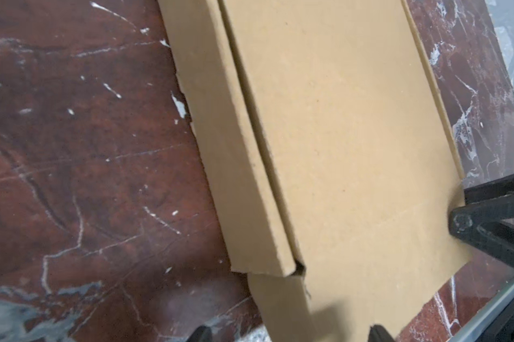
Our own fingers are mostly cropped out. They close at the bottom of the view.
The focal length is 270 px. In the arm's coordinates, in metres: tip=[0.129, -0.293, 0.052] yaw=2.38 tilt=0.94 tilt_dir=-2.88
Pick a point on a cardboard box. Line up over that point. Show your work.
Cardboard box: at (328, 152)
Where the gripper would land: (236, 322)
Error right in the image ≈ 0.014 m
Error up in the image ≈ 0.067 m
Image right, in the arm's axes = (cos(yaw), sin(yaw)) = (cos(2.38), sin(2.38)) = (-0.724, 0.690)
Image up, in the arm's axes = (-sin(yaw), cos(yaw)) = (-0.690, -0.724)
Move = error right * image right + error up * image up = 0.014 * (-0.724, 0.690) + 0.067 * (-0.690, -0.724) = (-0.056, -0.039) m
Target = tip + move = (0.129, -0.293) + (-0.056, -0.039) = (0.073, -0.332) m
Distance to move = sqrt((-0.056)^2 + (-0.039)^2) = 0.068 m
Lined up already (within 0.02 m)? 0.068 >= 0.02, so no
